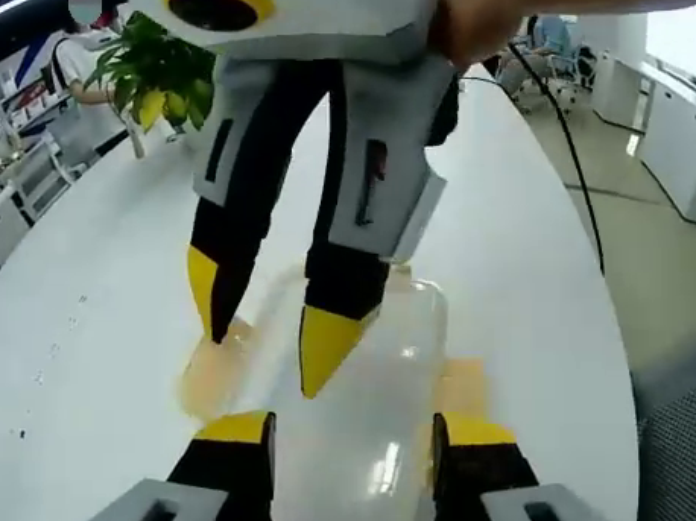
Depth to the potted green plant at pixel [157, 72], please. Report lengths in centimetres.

Approximately 38.2 centimetres.

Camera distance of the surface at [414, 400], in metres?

Roughly 0.206 metres from the viewpoint.

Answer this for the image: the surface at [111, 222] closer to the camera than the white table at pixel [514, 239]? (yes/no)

No.

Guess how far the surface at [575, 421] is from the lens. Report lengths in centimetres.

Maybe 16.6 centimetres.

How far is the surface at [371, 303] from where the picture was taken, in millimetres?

I'd say 104 millimetres.

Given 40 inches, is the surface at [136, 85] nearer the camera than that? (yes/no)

Yes.

